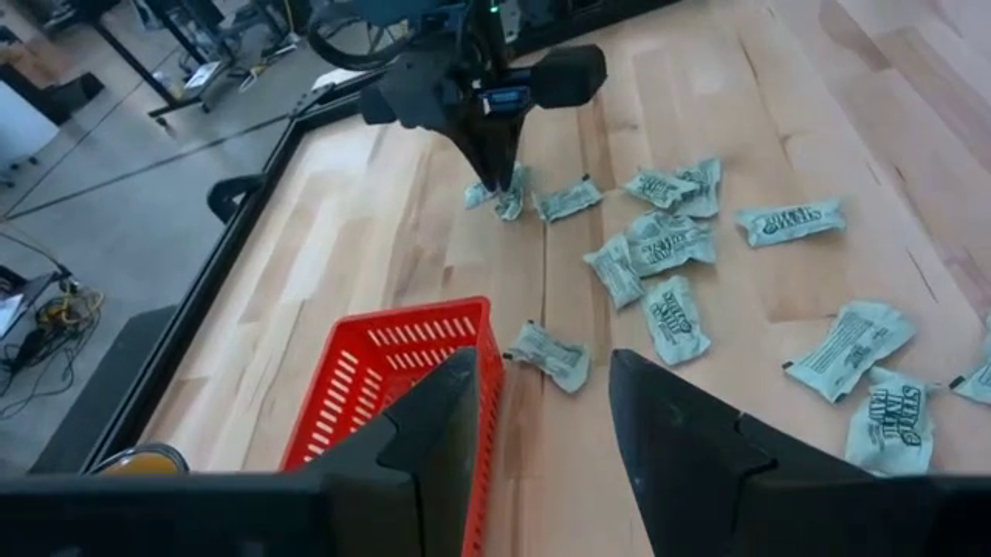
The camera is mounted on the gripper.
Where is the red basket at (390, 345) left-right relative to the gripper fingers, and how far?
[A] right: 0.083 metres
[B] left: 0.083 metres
[B]

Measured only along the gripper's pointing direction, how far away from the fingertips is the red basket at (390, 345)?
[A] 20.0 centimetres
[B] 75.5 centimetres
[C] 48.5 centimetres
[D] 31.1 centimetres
[A]

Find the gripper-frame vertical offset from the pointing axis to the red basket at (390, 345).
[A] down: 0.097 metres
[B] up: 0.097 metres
[A]

